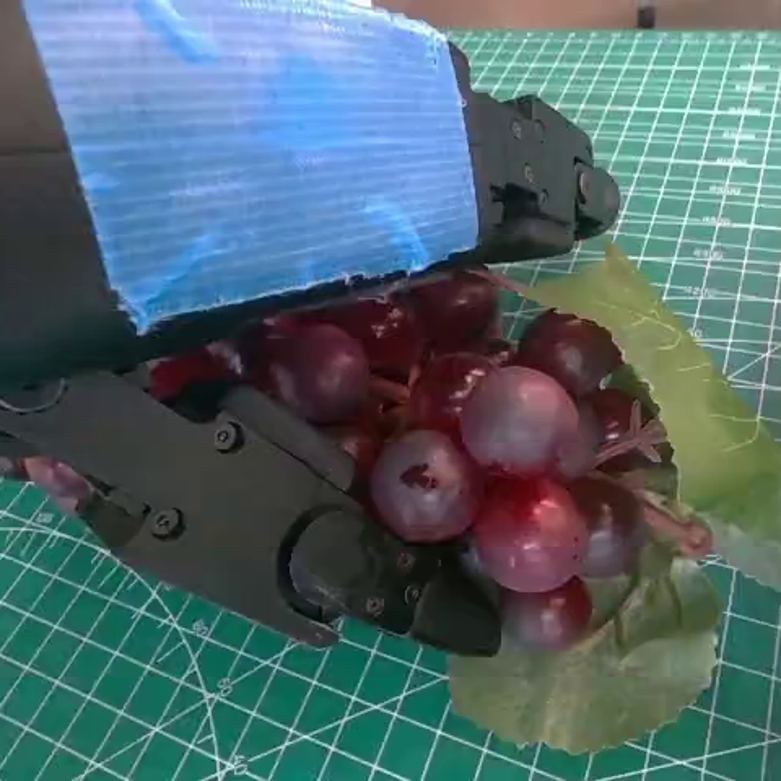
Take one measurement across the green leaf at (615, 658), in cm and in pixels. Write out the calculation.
Physical size: about 5.2 cm
Edge pixels: (492, 728), (718, 600)
Size in the image = sqrt((718 - 492)^2 + (728 - 600)^2) = 260 px
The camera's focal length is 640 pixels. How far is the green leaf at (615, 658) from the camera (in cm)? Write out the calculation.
Depth = focal length * physical size / size in the image = 640 * 5.2 / 260 = 12.8 cm
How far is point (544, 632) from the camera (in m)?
0.116
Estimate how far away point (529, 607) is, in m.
0.115
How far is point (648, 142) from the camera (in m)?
0.229
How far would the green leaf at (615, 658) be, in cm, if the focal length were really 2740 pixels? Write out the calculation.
Depth = focal length * physical size / size in the image = 2740 * 5.2 / 260 = 54.8 cm
